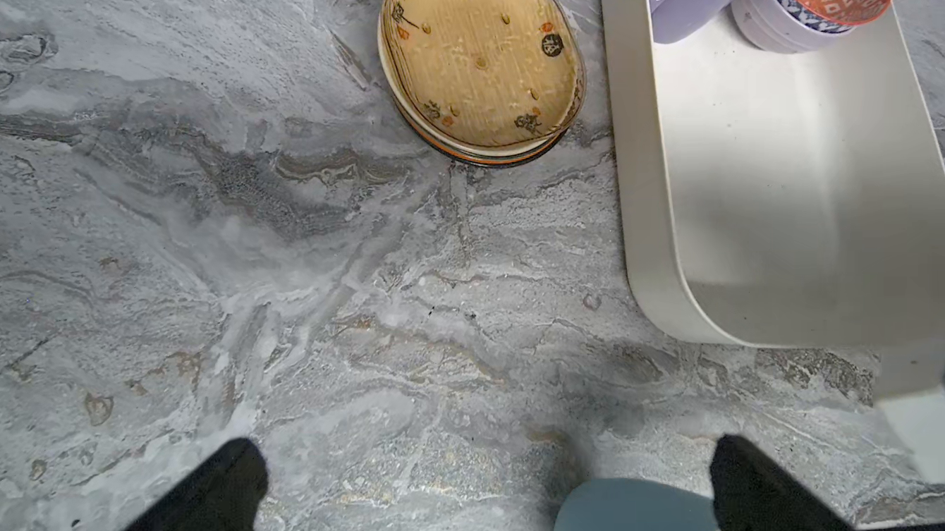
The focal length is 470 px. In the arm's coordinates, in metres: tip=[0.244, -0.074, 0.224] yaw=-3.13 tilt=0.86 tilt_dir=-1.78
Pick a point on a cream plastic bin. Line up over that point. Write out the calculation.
Cream plastic bin: at (794, 237)
Spot straight below the gripper: (399, 420)
Offset right in the image ~ 0.327 m
Offset up in the image ~ 0.127 m
Image right, in the arm's axes = (cos(yaw), sin(yaw)) = (cos(-3.13), sin(-3.13)) = (-1.000, -0.012)
Image up, in the arm's axes = (-sin(yaw), cos(yaw)) = (0.012, -1.000)
Move = offset right * image right + offset up * image up = 0.327 * (-1.000, -0.012) + 0.127 * (0.012, -1.000) = (-0.325, -0.131) m
New position = tip + move = (0.244, -0.074) + (-0.325, -0.131) = (-0.081, -0.205) m
Length of the move = sqrt((-0.325)**2 + (-0.131)**2) = 0.350 m
Lined up before the move (within 0.02 m)? 0.350 >= 0.02, so no
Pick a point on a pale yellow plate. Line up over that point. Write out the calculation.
Pale yellow plate: at (479, 55)
Spot straight below the gripper: (399, 420)
Offset right in the image ~ 0.044 m
Offset up in the image ~ 0.234 m
Image right, in the arm's axes = (cos(yaw), sin(yaw)) = (cos(-3.13), sin(-3.13)) = (-1.000, -0.012)
Image up, in the arm's axes = (-sin(yaw), cos(yaw)) = (0.012, -1.000)
Move = offset right * image right + offset up * image up = 0.044 * (-1.000, -0.012) + 0.234 * (0.012, -1.000) = (-0.041, -0.235) m
New position = tip + move = (0.244, -0.074) + (-0.041, -0.235) = (0.203, -0.309) m
Length of the move = sqrt((-0.041)**2 + (-0.235)**2) = 0.239 m
Lined up before the move (within 0.02 m)? 0.239 >= 0.02, so no
